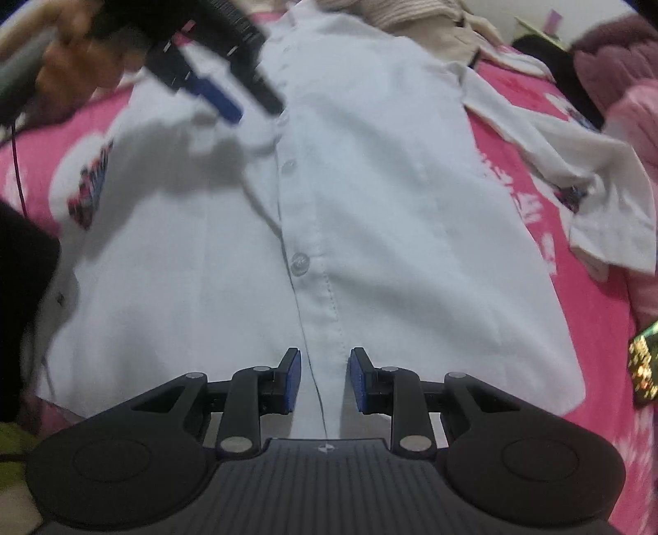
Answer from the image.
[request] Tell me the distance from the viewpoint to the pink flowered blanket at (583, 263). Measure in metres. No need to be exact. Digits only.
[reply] 0.23
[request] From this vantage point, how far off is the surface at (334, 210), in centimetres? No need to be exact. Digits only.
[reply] 20
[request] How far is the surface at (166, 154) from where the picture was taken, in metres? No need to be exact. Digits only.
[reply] 0.22
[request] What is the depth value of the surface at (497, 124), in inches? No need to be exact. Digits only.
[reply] 11
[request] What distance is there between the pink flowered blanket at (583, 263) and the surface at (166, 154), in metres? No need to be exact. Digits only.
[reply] 0.40
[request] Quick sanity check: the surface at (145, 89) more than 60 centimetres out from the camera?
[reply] nope
